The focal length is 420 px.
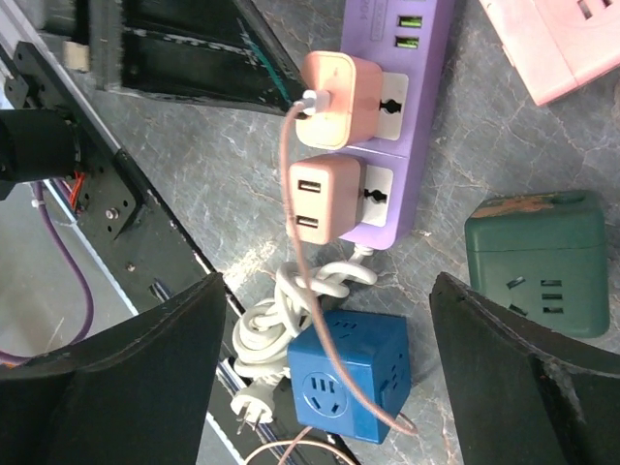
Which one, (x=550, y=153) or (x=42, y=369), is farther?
(x=550, y=153)

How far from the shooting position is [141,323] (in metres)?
0.099

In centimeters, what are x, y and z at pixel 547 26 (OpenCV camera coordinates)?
(8.9, -7.7, 15.0)

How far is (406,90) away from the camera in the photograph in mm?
211

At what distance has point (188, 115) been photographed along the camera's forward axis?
33.4 centimetres

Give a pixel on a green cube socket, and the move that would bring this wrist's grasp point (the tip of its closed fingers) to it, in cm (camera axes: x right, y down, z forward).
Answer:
[536,263], offset (9.1, -0.4, 2.6)

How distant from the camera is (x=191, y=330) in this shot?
4.44 inches

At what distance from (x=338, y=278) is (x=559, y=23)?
0.587 ft

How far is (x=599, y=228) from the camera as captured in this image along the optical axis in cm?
16.2

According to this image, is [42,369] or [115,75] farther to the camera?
[115,75]

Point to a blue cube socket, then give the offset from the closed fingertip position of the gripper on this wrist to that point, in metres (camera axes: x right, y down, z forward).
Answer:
[355,368], offset (0.019, 0.061, 0.089)

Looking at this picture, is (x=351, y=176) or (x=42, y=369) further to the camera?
(x=351, y=176)

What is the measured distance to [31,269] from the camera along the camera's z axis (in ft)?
1.737

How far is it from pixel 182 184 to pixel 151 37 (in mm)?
203

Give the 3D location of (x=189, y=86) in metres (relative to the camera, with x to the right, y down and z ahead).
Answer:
(-0.050, -0.061, 0.176)

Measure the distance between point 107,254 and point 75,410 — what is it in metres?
0.405

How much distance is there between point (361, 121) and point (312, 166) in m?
0.032

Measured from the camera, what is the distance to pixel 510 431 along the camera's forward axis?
8.1 cm

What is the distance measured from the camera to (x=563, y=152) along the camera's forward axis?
0.682 feet
